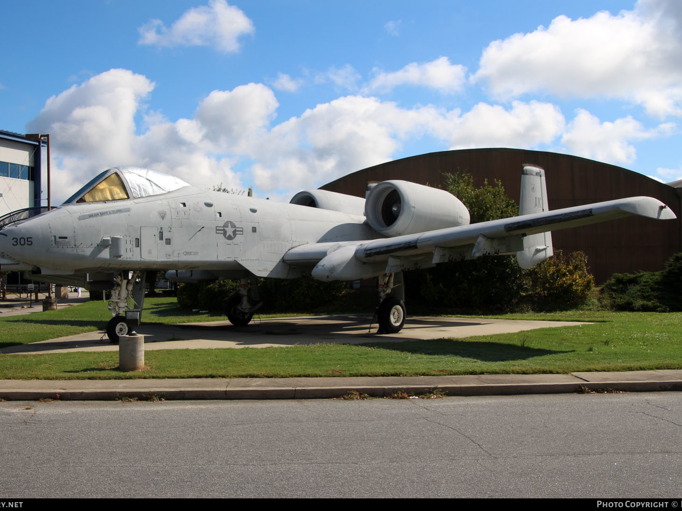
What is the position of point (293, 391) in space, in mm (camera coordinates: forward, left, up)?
(7550, 643, -1830)

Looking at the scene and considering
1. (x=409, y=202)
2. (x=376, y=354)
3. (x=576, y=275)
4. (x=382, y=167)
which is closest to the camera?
(x=376, y=354)

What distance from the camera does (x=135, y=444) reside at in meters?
5.31

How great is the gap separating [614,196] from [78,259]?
26.7 meters

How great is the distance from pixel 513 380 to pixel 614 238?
79.4 feet

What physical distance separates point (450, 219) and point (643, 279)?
1203 cm

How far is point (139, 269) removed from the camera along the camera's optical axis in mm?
13183

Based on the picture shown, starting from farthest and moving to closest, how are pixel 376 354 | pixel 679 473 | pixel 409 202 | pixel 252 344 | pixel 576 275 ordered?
1. pixel 576 275
2. pixel 409 202
3. pixel 252 344
4. pixel 376 354
5. pixel 679 473

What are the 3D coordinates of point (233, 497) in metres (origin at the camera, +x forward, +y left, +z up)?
(3.95, 0.76, -1.71)

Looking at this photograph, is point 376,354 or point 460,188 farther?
point 460,188

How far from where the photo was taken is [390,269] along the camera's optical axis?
46.8ft

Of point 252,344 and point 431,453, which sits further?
point 252,344

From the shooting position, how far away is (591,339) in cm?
1242

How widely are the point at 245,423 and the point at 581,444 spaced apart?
11.2ft

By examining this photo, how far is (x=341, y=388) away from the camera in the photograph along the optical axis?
25.0ft

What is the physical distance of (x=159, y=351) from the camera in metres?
11.1

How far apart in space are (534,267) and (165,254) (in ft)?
51.6

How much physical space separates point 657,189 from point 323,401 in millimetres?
28522

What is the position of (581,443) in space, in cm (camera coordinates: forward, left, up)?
(536, -227, -178)

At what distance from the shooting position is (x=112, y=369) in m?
9.16

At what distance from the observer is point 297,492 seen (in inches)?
159

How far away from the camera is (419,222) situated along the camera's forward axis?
634 inches

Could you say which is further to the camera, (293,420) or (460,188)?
(460,188)
